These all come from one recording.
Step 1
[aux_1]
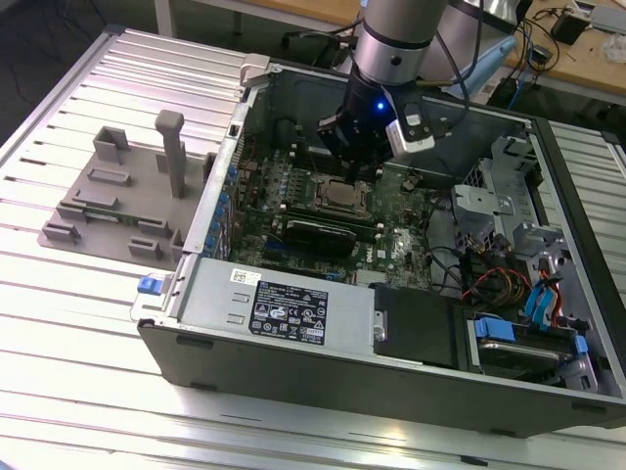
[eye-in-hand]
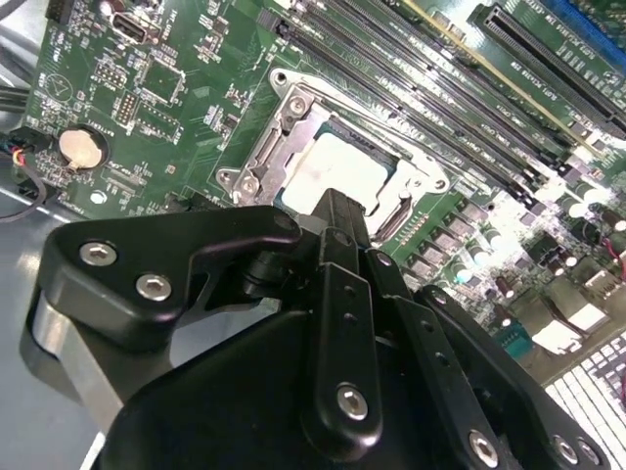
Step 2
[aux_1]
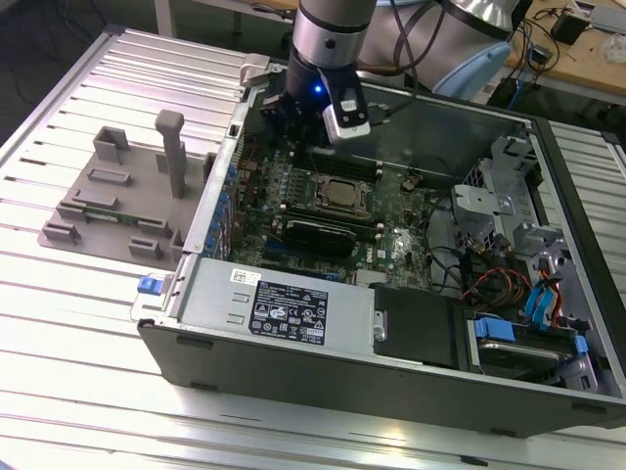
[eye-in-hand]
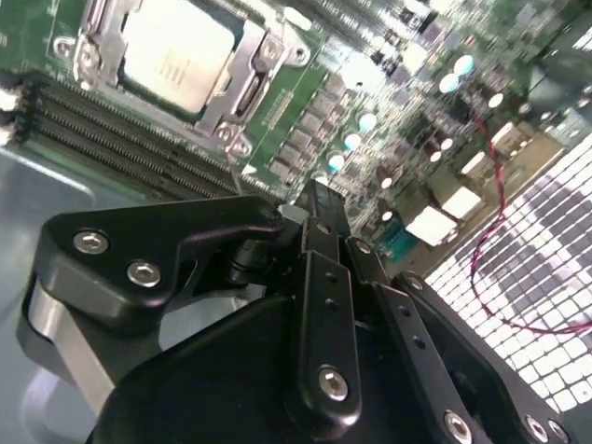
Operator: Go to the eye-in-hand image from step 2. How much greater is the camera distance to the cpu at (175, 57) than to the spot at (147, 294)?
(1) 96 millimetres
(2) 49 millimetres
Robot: 1
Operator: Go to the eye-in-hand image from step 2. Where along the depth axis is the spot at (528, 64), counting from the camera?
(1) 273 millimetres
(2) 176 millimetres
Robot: 2
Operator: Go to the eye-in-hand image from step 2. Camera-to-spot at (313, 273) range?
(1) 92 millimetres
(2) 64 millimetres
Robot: 1
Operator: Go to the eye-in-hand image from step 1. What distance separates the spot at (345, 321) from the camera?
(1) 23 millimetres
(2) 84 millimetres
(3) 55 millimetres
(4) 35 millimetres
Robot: 2
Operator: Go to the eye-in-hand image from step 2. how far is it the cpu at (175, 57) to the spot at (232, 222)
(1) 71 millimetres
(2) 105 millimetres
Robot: 2
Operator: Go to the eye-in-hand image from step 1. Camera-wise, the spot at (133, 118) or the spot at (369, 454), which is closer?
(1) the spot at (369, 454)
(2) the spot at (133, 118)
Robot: 1
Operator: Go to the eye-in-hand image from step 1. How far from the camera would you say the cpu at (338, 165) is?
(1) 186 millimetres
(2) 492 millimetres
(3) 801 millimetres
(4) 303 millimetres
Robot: 1
